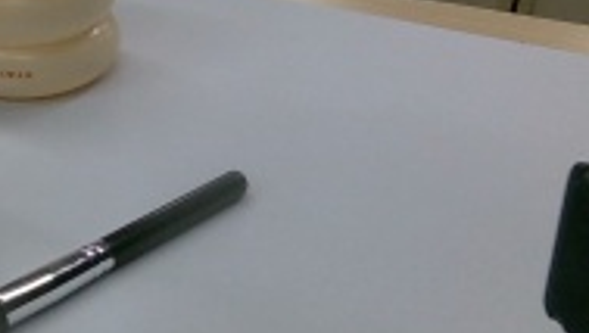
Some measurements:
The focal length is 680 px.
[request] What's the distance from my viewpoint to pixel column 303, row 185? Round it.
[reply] 0.31 metres
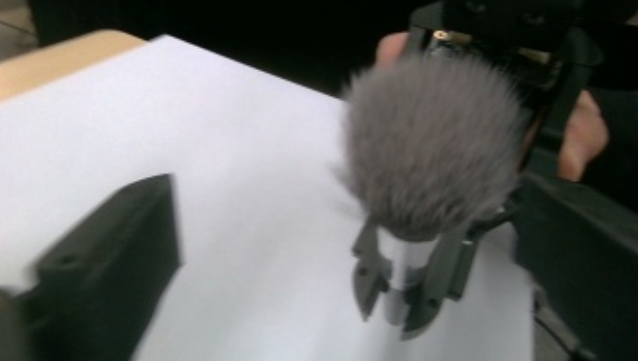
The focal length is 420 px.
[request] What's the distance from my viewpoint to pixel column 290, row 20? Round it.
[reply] 1.05 metres
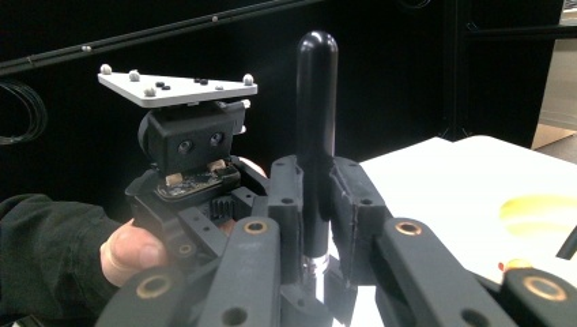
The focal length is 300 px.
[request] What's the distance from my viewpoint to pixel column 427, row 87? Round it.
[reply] 1.43 metres
